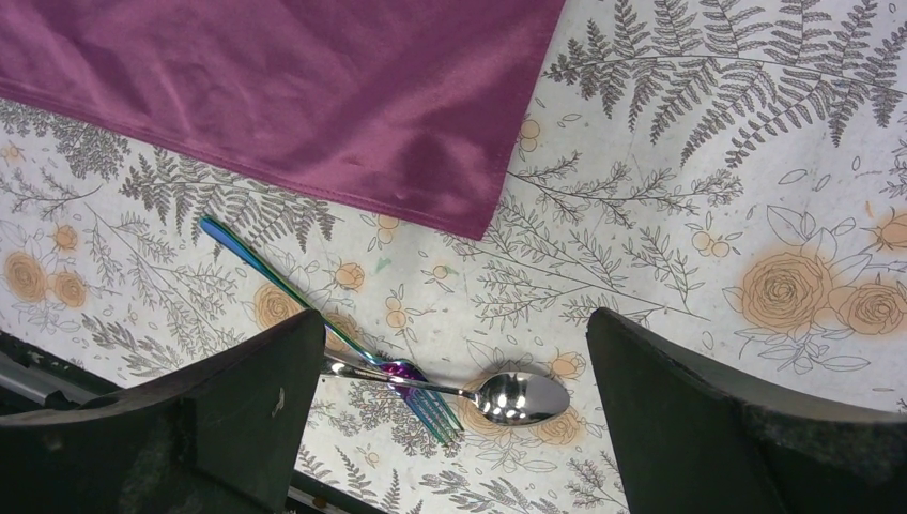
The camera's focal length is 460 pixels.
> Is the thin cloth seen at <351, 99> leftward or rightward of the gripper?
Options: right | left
left
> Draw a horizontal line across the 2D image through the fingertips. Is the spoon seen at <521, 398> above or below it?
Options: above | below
below
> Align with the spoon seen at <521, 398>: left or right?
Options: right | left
right
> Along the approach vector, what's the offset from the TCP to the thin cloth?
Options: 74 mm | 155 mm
155 mm
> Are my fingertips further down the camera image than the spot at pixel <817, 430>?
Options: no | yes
no
